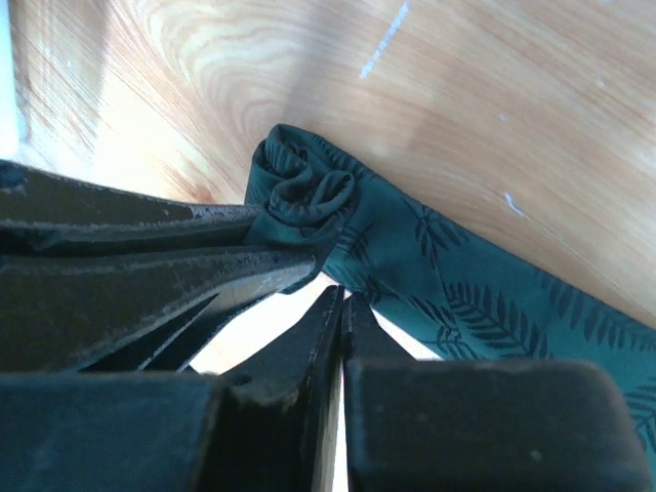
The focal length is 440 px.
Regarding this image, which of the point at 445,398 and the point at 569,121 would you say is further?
the point at 569,121

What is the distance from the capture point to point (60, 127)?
0.780ft

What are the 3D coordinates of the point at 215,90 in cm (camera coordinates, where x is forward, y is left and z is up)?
(16.2, 4.0, 5.6)

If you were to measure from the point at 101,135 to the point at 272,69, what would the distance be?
4.63 inches

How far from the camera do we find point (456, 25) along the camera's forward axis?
105 mm

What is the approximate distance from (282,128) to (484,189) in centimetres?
6.8

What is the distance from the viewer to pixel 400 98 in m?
0.12

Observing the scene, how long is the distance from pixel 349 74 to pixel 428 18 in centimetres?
2.8

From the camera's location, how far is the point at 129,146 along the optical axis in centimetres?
20.8

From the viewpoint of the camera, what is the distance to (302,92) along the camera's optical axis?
140mm

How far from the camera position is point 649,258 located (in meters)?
0.10

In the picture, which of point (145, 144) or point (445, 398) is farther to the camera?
point (145, 144)

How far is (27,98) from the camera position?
246mm

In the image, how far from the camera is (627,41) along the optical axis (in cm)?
8.6

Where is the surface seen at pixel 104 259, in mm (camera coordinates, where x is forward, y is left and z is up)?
(84, 41, -3)

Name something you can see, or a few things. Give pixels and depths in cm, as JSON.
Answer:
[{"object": "coil", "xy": [304, 195], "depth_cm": 13.2}]

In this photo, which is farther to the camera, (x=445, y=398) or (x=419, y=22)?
(x=419, y=22)
